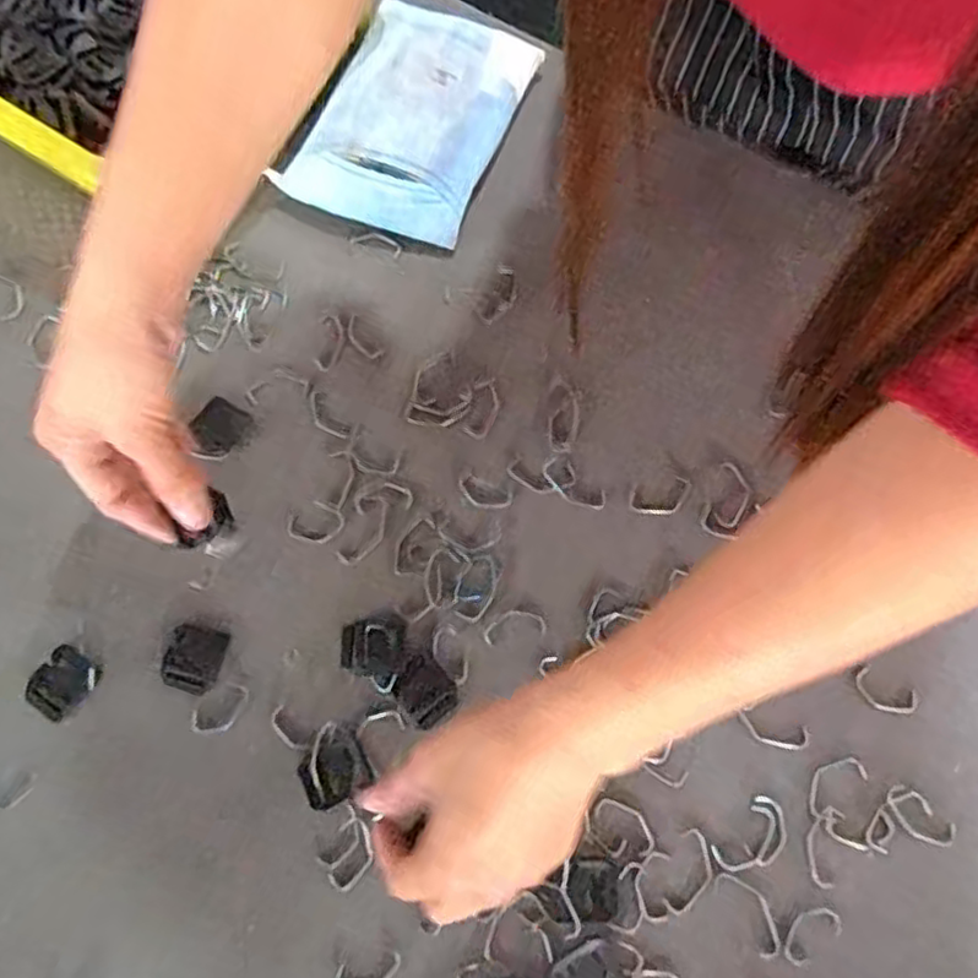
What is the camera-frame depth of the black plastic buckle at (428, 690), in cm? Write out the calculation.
Opposite edges: (405, 663), (451, 714)
Actual size across the view ≈ 3.6 cm
Size in pixels = √((451 − 405)² + (714 − 663)²) = 69 px
Focal length ≈ 790 px
Distance = focal length × actual size ÷ size in pixels = 790 × 3.6 ÷ 69 = 41.2 cm
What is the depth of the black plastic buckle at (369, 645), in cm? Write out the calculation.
Opposite edges: (340, 645), (405, 645)
Actual size across the view ≈ 3.5 cm
Size in pixels = 405 − 340 = 65 px
Distance = focal length × actual size ÷ size in pixels = 790 × 3.5 ÷ 65 = 42.5 cm
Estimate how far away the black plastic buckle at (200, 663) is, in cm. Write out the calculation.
Opposite edges: (206, 622), (181, 690)
Actual size across the view ≈ 3.9 cm
Size in pixels = √((206 − 181)² + (690 − 622)²) = 72 px
Distance = focal length × actual size ÷ size in pixels = 790 × 3.9 ÷ 72 = 42.8 cm
